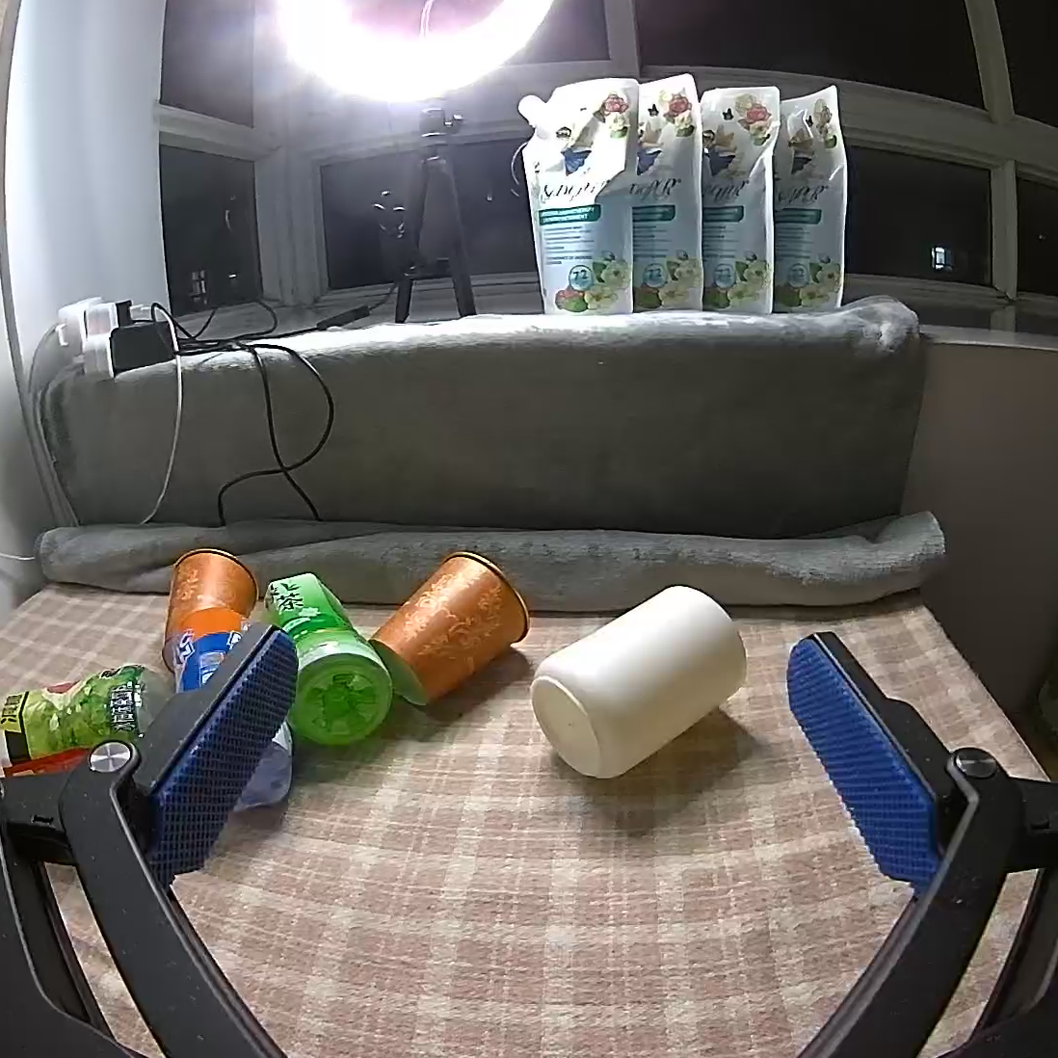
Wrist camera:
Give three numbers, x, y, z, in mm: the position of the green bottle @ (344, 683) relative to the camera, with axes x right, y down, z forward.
(-105, 118, 296)

